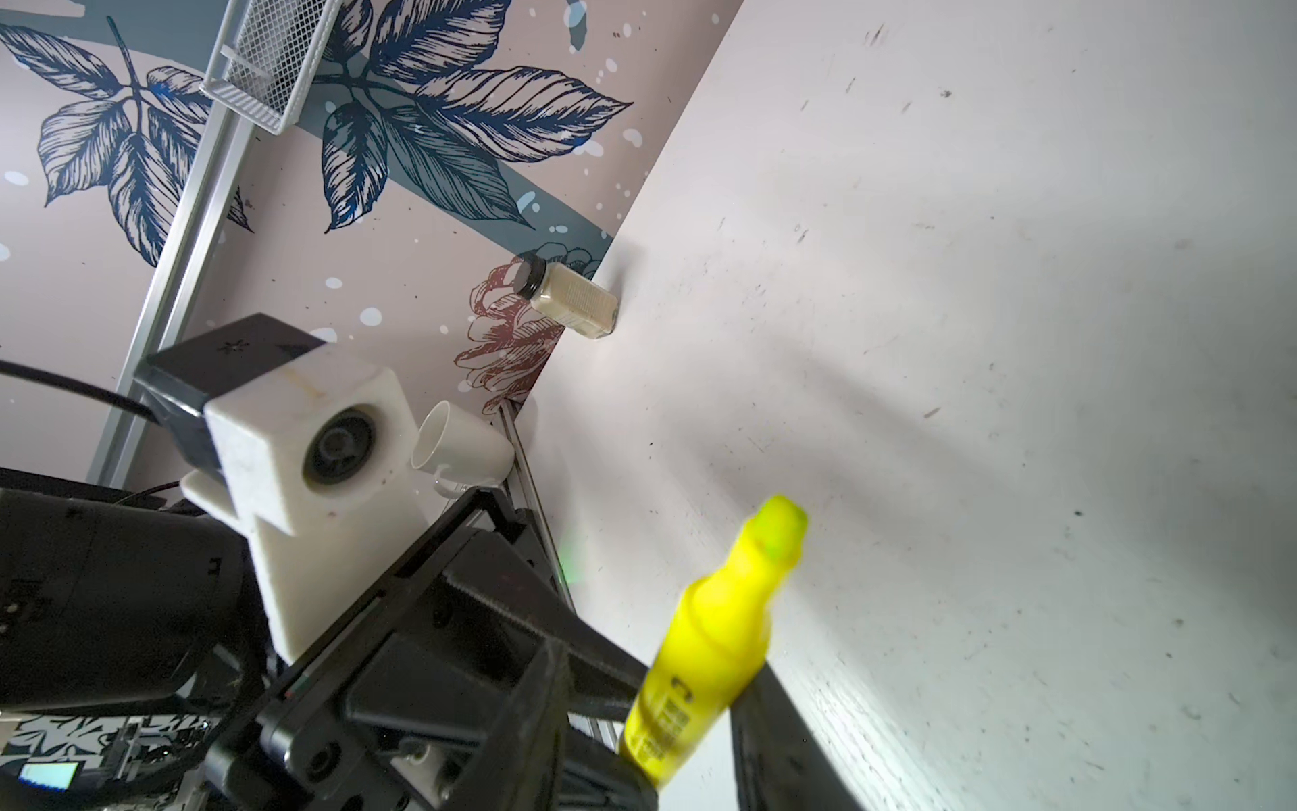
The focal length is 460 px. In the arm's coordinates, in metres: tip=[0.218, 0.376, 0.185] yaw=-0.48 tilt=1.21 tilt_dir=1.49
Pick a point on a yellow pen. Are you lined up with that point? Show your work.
Yellow pen: pixel (709, 660)
Where the gripper would land if lowered vertically: (933, 684)
Gap right in the image ≈ 0.026 m (as if seen from straight overhead; perspective puts the point's pixel left of the landing spot)
Gap up in the image ≈ -0.002 m
Image right, in the arm's axes = (cos(yaw), sin(yaw)) = (cos(-0.48), sin(-0.48)) = (0.887, -0.462)
Image up, in the arm's axes = (-sin(yaw), cos(yaw)) = (0.462, 0.887)
Move = gap right × image right + gap up × image up = 0.026 × (0.887, -0.462) + (-0.002) × (0.462, 0.887) = (0.022, -0.014) m
Goal = tip + move = (0.218, 0.376) + (0.022, -0.014) = (0.240, 0.362) m
Length of the move = √(0.022² + (-0.014)²) = 0.026 m
Lined up (within 0.02 m)? 0.026 ≥ 0.02, so no
